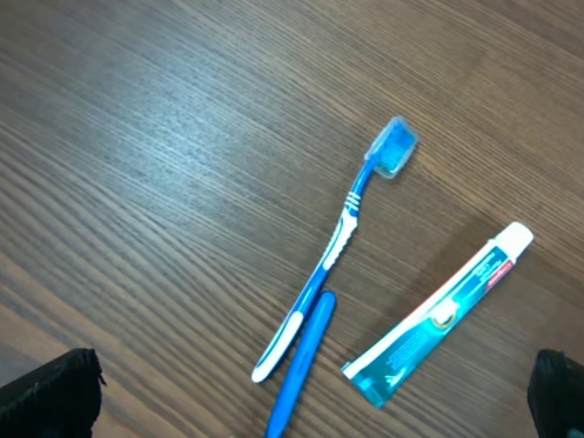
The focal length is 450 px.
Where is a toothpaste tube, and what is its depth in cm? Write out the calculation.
Position in the image: (389, 362)
Endpoints: (359, 389), (522, 226)
Size in the image = √((522 - 359)² + (389 - 226)²) = 231 px
True size ≈ 14.3 cm
Depth = focal length · true size / size in the image = 450 · 14.3 / 231 = 27.9 cm
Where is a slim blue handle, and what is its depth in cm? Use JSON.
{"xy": [294, 383], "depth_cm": 26.1}
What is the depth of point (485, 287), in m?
0.272
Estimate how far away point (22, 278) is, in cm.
27.0
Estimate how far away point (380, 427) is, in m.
0.275
